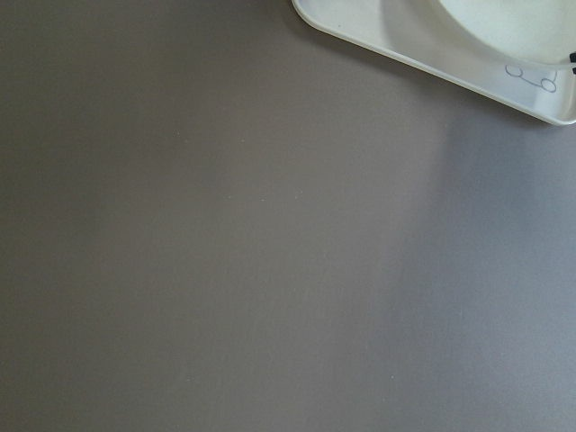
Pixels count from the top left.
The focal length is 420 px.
Prompt: Find the distance between pixel (213, 170) and the camera.
[A] 68.8 centimeters
[B] 21.7 centimeters
[C] 31.9 centimeters
[D] 46.8 centimeters
Response: [C]

Prompt: How far into the scene is pixel (75, 76), counting from the camera?
[A] 138.6 centimeters
[B] 83.3 centimeters
[C] 50.1 centimeters
[D] 30.1 centimeters
Response: [D]

Prompt: how far is pixel (45, 35) from pixel (64, 267) in real life
[A] 31.8 centimeters
[B] 8.8 centimeters
[C] 16.7 centimeters
Response: [C]

Prompt: Find the distance between pixel (64, 267) and the camera.
[A] 28.7 centimeters
[B] 15.1 centimeters
Response: [A]

Prompt: please estimate depth for pixel (250, 415)
[A] 16.7 centimeters
[B] 9.0 centimeters
[C] 30.7 centimeters
Response: [C]

